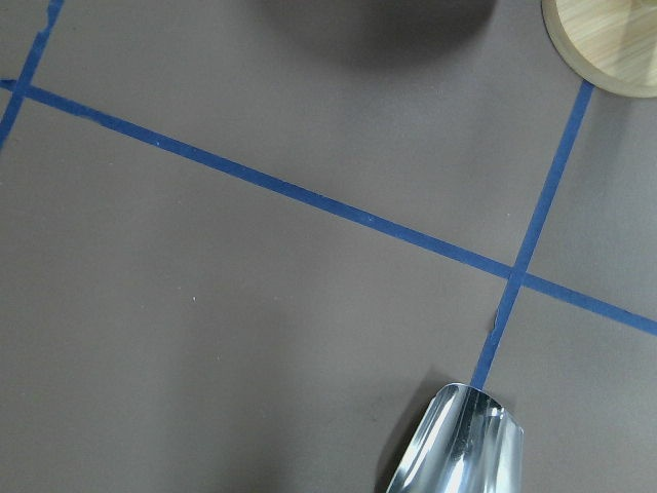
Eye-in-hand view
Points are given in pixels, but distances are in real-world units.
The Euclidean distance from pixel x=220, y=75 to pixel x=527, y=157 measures 0.239 m.
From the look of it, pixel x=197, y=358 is 0.350 m from the camera.
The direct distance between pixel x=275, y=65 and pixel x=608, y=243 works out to 0.284 m.
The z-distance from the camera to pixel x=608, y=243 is 0.357 m.
